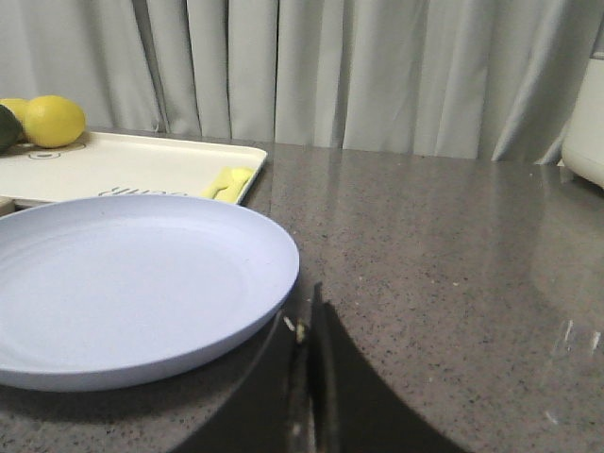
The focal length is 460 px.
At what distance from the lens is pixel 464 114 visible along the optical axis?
0.703 metres

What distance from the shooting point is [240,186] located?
523mm

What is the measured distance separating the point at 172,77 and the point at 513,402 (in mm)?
654

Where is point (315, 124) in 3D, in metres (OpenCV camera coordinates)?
(0.027, -0.149, 0.757)

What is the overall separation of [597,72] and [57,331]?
25.74 inches

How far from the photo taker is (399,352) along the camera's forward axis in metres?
0.277

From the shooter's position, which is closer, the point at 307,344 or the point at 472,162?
the point at 307,344

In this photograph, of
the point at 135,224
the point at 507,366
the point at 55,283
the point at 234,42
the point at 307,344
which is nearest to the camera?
the point at 307,344

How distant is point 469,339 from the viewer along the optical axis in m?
0.293

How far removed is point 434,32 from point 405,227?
0.363m

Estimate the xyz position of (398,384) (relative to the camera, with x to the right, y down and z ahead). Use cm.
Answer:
(5.4, 9.1, 25.2)

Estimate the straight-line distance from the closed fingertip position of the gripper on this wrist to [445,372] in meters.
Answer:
0.176

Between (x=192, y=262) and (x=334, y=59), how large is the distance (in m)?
0.467

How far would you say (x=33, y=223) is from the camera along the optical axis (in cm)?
35.6

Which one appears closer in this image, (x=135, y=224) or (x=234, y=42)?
(x=135, y=224)

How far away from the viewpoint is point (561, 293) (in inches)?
14.04

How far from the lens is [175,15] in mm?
692

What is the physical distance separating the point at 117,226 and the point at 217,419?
34.9 cm

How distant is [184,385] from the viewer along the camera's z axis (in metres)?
0.243

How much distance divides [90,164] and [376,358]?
1.447ft

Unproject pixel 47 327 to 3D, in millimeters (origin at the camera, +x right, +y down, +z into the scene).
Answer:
(-147, 65, 274)

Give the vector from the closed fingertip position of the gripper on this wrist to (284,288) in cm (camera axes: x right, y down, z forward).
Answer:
(-1.2, 1.2, 16.6)

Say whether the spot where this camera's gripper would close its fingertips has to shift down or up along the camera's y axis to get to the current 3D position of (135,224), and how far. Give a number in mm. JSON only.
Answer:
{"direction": "up", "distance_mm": 25}

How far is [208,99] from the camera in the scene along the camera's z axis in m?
0.745

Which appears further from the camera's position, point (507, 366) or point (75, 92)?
point (75, 92)

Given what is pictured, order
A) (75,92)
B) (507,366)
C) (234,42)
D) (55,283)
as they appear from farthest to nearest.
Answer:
(75,92), (234,42), (55,283), (507,366)

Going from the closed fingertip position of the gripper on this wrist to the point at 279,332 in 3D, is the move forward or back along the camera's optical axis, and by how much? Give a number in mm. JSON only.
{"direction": "back", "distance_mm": 19}
